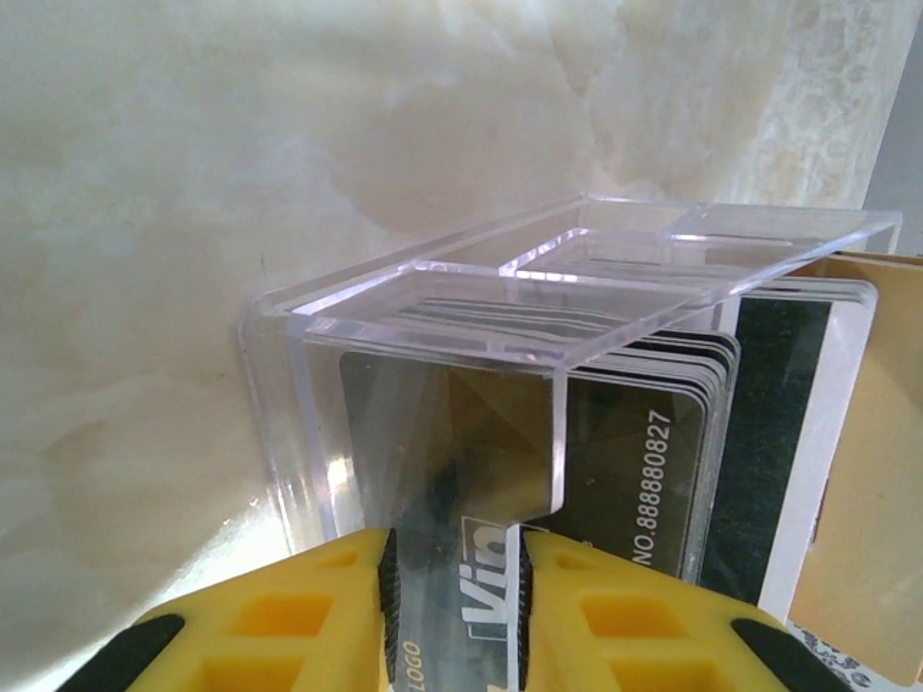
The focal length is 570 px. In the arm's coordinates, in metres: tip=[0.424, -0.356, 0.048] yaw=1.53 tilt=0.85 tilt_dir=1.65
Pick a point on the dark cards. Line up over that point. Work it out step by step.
Dark cards: at (635, 433)
Where the gripper would land: (456, 557)
Offset right in the image ~ 0.010 m
Offset up in the image ~ 0.027 m
Image right, in the arm's axes = (cos(yaw), sin(yaw)) = (cos(1.53), sin(1.53)) = (0.041, 0.999)
Image up, in the arm's axes = (-sin(yaw), cos(yaw)) = (-0.999, 0.041)
Move = offset right * image right + offset up * image up = 0.010 * (0.041, 0.999) + 0.027 * (-0.999, 0.041) = (-0.027, 0.011) m
New position = tip + move = (0.424, -0.356) + (-0.027, 0.011) = (0.397, -0.345) m
Distance to move = sqrt((-0.027)**2 + 0.011**2) = 0.029 m
Lined up already (within 0.02 m)? 0.029 >= 0.02, so no
